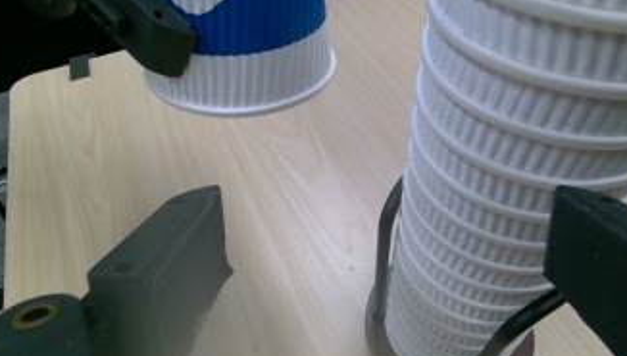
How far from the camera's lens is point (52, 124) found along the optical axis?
0.44 meters

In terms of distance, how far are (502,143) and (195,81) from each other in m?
0.10

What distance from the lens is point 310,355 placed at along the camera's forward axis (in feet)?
0.88

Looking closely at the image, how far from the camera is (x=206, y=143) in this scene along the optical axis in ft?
1.33

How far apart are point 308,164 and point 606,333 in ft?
1.02

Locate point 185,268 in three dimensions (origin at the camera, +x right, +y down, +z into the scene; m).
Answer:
(-0.022, 0.016, 0.076)

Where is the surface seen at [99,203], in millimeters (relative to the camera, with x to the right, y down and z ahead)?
(-180, 21, 368)

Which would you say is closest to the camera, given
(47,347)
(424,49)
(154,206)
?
(47,347)

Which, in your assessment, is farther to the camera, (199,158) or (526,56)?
(199,158)

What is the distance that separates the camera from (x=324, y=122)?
41.1 cm

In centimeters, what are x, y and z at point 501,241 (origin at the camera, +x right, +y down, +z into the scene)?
(5.9, 2.0, 12.7)

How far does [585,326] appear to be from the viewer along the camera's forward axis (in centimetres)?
26.3

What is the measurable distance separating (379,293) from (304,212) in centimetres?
12.0

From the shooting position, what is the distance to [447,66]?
110 millimetres

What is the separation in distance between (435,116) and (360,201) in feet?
0.74

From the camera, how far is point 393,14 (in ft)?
1.73

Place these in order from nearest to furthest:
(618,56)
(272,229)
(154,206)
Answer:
(618,56) < (272,229) < (154,206)

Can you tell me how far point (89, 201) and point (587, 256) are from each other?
1.245 ft

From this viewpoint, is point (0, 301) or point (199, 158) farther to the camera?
point (0, 301)

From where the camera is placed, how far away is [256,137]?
40.5 centimetres

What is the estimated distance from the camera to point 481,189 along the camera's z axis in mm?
119

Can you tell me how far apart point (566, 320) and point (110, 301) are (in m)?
0.29

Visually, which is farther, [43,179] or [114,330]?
[43,179]
